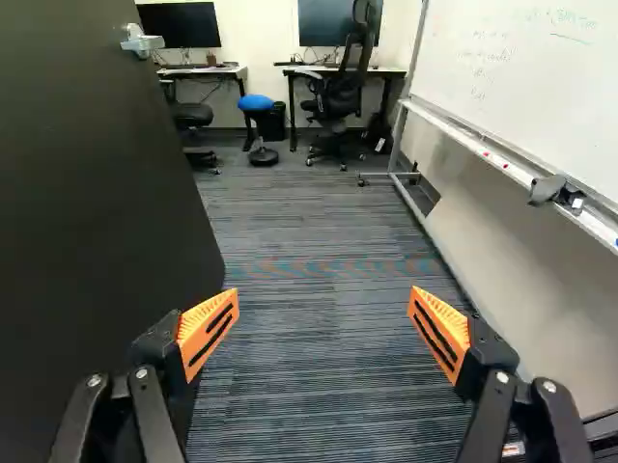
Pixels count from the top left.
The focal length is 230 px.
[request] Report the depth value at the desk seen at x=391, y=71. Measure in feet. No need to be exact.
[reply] around 7 ft
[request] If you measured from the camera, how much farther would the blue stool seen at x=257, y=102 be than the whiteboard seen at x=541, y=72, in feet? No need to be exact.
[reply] around 4 ft
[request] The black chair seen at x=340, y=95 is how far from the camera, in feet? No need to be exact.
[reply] around 7 ft
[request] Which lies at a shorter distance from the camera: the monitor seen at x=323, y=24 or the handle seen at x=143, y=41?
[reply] the handle
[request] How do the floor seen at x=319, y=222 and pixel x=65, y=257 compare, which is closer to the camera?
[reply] pixel x=65, y=257
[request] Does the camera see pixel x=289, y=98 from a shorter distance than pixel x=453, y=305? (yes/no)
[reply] no
